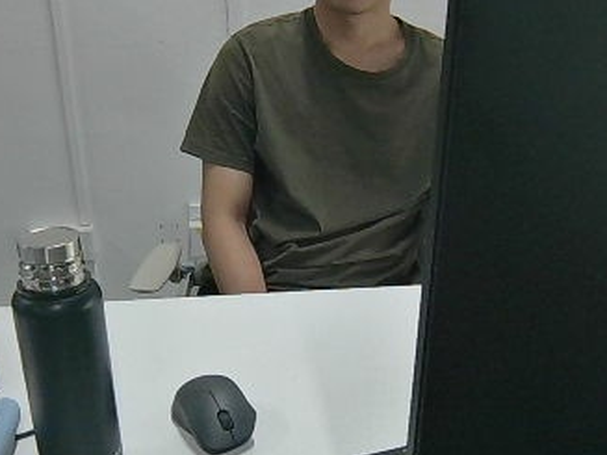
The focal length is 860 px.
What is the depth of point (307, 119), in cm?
136.9
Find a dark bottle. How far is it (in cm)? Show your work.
Location: (60, 298)
Opposite edges: (22, 368), (108, 354)
Span in the image = √((108 - 22)² + (368 - 354)²) = 87 px
Real span ≈ 6.9 cm
Distance from the camera = focal length × real span / span in the image = 860 × 6.9 / 87 = 68.2 cm
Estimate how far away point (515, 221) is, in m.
0.420
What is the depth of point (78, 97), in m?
2.168
